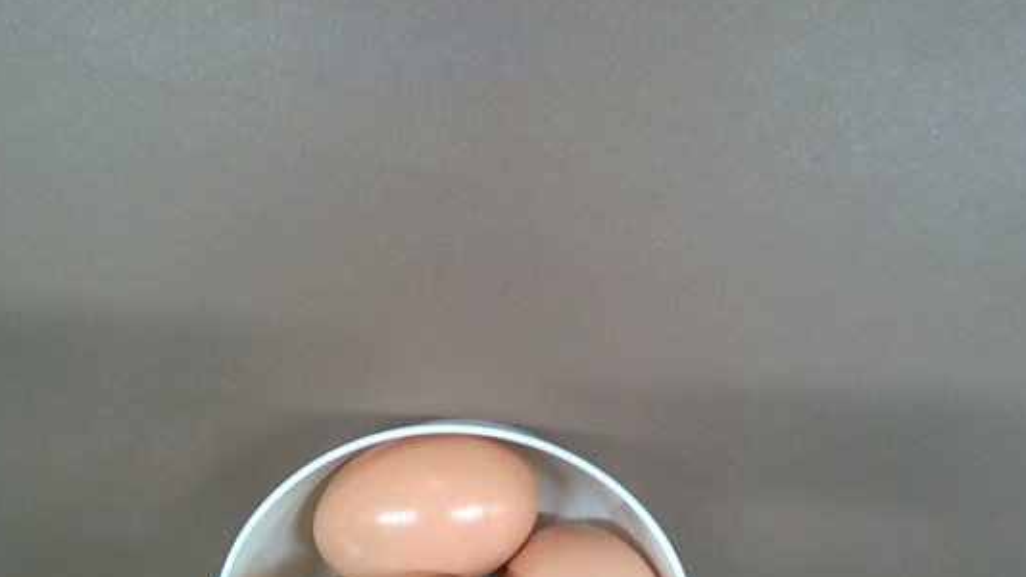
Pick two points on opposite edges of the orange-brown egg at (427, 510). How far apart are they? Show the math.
True size: about 5.9 cm
Edges: (313, 531), (536, 491)
Size in pixels = sqrt((536 - 313)^2 + (531 - 491)^2) = 227 px
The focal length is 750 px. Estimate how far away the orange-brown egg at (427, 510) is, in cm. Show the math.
Distance from the camera = focal length * true size / size in pixels = 750 * 5.9 / 227 = 19.5 cm
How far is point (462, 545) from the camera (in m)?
0.189
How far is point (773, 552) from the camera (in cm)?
22.5
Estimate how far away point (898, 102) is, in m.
0.196
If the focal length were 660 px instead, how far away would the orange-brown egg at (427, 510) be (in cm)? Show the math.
Distance from the camera = focal length * true size / size in pixels = 660 * 5.9 / 227 = 17.2 cm
